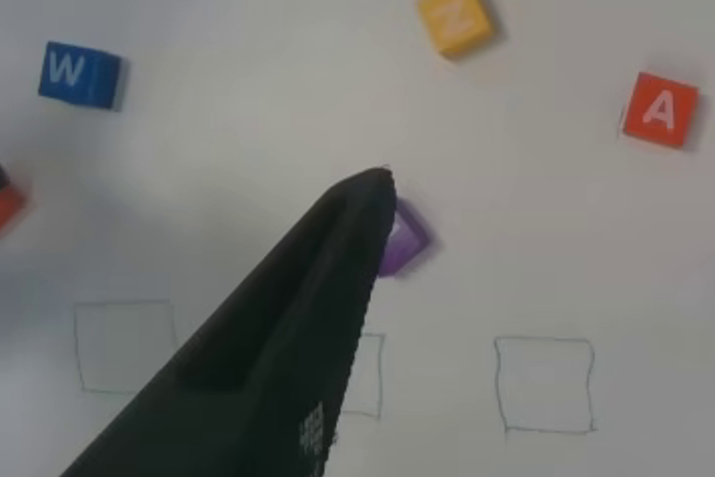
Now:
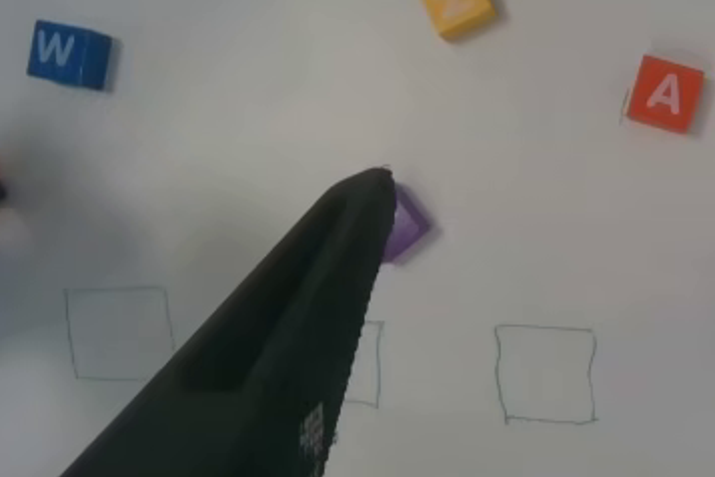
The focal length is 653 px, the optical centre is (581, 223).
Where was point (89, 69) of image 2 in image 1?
[98, 88]
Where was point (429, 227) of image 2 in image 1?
[429, 241]
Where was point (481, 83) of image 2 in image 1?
[480, 99]
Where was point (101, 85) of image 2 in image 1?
[110, 103]
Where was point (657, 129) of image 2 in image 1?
[653, 144]
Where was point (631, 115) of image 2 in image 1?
[627, 130]
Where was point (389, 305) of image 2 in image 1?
[389, 318]
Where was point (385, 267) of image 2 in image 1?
[385, 276]
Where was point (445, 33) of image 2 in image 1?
[445, 51]
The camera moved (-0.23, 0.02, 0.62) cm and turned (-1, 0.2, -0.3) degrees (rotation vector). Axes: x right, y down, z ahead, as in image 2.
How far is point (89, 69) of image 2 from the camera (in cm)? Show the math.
Match in image 1: (98, 88)
Lens distortion: too large to triangulate
Depth ~ 33.0 cm
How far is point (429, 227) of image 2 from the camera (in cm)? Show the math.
Match in image 1: (429, 241)
Lens distortion: small
Corrected for the turn = (429, 241) rotated by (1, -0.2, 0.3) degrees = (427, 229)
Parallax in x = 427 - 429 = -2 px, too small to triangulate
Depth ~ 32.4 cm
